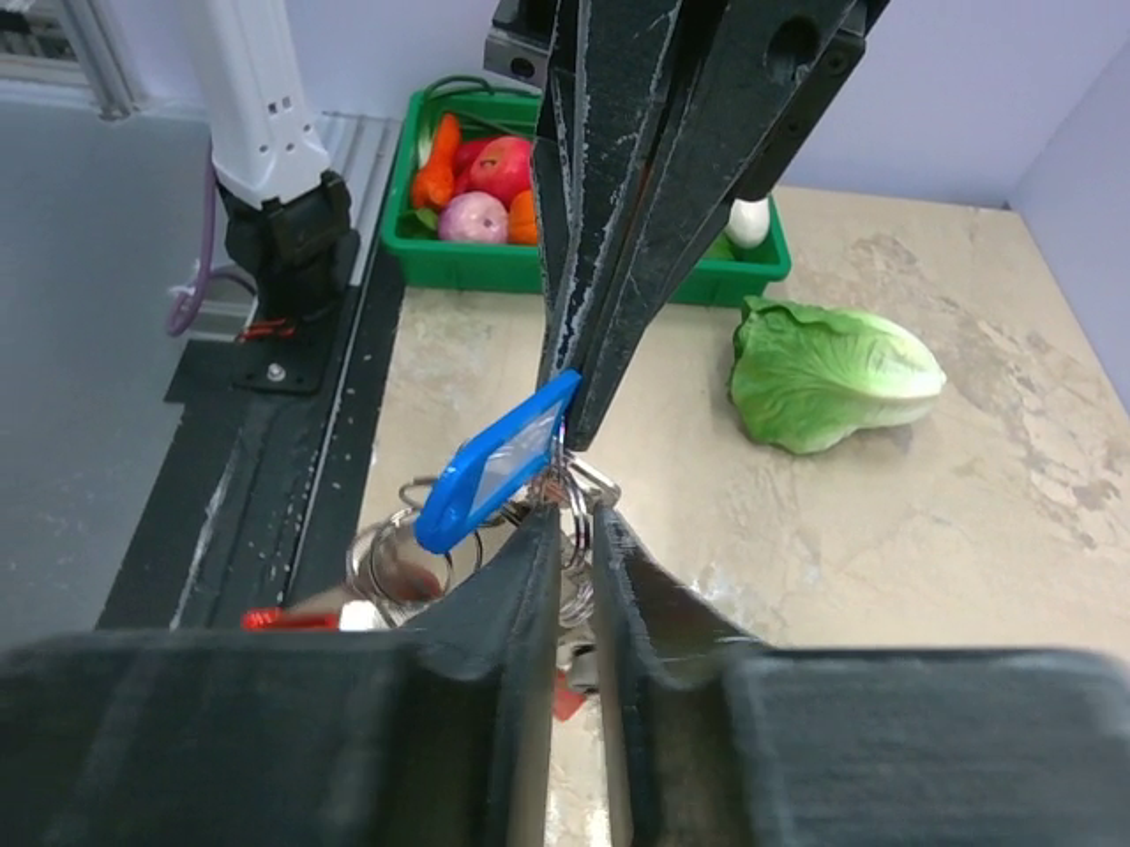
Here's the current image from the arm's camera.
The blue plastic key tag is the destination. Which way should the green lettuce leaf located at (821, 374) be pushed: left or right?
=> left
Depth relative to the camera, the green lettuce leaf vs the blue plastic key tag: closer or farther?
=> farther
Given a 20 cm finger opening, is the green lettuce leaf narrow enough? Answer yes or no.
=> yes
